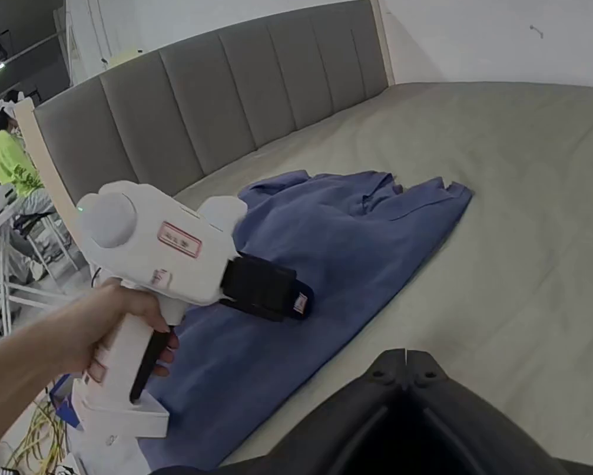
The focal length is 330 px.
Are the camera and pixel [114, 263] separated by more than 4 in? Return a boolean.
True
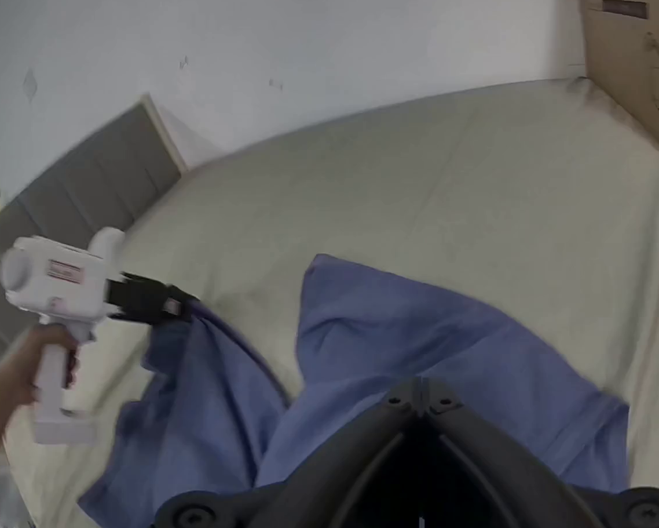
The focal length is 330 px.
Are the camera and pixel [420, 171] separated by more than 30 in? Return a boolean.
False
